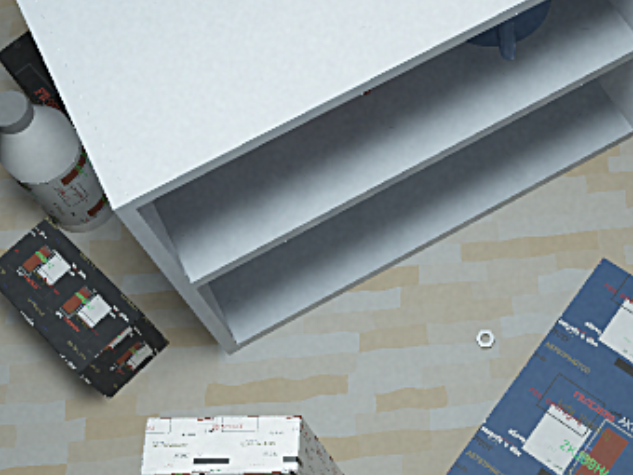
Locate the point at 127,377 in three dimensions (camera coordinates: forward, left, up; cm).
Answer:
(96.8, 14.6, -10.9)

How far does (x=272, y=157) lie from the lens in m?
0.870

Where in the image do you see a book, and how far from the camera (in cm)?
[604,429], 87.6 cm

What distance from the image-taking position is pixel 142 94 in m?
0.753

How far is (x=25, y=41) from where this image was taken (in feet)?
3.396

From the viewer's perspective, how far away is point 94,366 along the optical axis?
919 millimetres

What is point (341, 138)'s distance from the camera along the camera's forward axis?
86.6cm

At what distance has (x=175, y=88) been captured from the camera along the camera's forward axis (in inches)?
29.53

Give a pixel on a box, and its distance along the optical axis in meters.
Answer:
(244,470), 0.744 meters

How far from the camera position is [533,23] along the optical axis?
2.831ft

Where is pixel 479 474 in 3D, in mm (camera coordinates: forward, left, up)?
(882, -121, -175)

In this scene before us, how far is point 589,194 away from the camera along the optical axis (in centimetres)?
96.5
